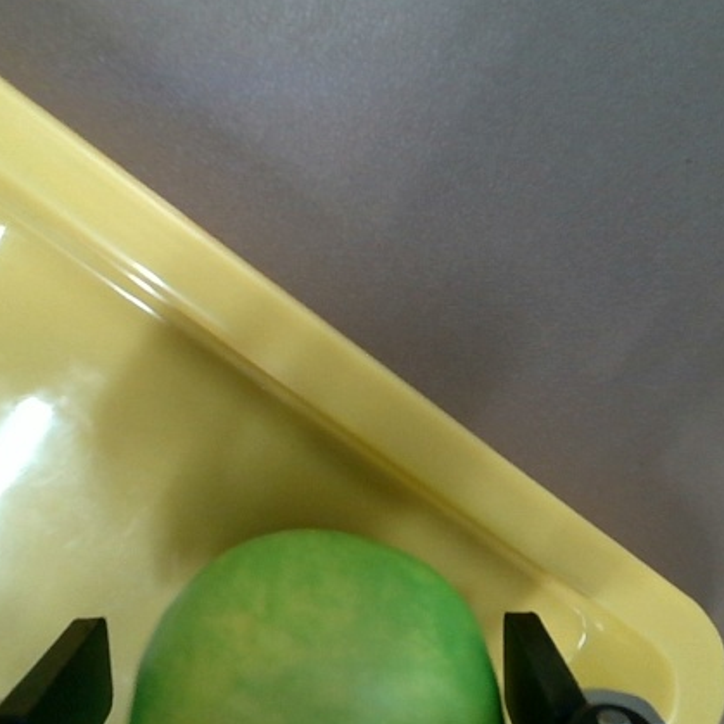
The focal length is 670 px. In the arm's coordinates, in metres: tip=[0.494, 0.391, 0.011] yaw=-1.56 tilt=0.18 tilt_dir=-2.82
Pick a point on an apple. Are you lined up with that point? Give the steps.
Apple: at (313, 669)
Going straight down, the gripper lands at: (307, 605)
Offset right in the picture ≈ 0.001 m
Offset up in the picture ≈ 0.024 m (measured in the arm's xy plane; from this camera angle, the point appears below the landing spot)
Picture right, in the arm's axes = (cos(yaw), sin(yaw)) = (cos(-1.56), sin(-1.56)) = (0.011, -1.000)
Picture up, in the arm's axes = (-sin(yaw), cos(yaw)) = (1.000, 0.011)
Move = offset right * picture right + offset up * picture up = 0.001 * (0.011, -1.000) + 0.024 * (1.000, 0.011) = (0.024, -0.001) m
Goal = tip + move = (0.494, 0.391) + (0.024, -0.001) = (0.518, 0.390) m
Length of the move = sqrt(0.024^2 + (-0.001)^2) = 0.024 m
Lined up (within 0.02 m)? 0.024 >= 0.02, so no
